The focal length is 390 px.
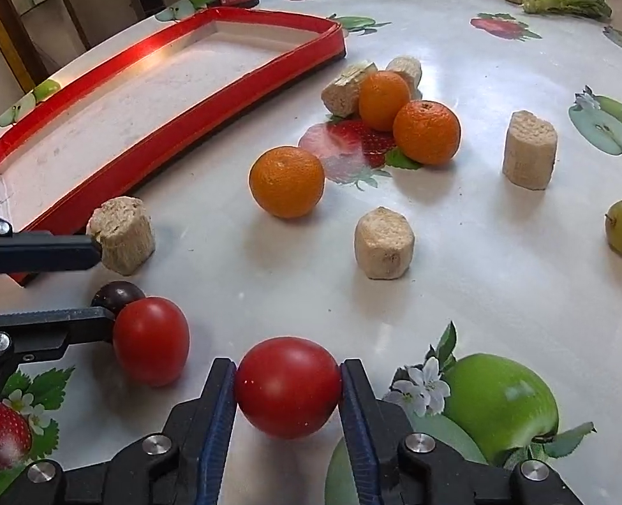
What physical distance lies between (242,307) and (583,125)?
247 millimetres

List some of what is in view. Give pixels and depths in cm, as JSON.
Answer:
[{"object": "tomato", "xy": [288, 386], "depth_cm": 10.2}, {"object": "table", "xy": [561, 314], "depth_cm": 13.9}]

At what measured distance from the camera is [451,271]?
0.525ft

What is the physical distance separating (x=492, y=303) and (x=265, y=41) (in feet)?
1.043

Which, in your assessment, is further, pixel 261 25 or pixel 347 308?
pixel 261 25

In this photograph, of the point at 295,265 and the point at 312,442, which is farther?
the point at 295,265

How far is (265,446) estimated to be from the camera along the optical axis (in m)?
0.126

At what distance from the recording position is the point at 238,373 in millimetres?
111

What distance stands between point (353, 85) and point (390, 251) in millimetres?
123

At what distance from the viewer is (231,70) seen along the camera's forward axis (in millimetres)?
307

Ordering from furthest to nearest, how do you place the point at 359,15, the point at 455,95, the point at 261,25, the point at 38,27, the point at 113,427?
the point at 38,27
the point at 359,15
the point at 261,25
the point at 455,95
the point at 113,427

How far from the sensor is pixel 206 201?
0.685 ft

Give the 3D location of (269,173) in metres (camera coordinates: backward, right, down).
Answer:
(-0.174, -0.018, -0.036)

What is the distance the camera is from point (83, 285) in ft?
0.606

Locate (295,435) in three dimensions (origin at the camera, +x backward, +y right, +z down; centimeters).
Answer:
(-10.6, -0.4, 5.3)

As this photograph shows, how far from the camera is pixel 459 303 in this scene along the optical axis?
15.0 centimetres

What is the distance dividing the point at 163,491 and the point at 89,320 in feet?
0.306

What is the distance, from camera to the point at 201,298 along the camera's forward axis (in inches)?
6.68
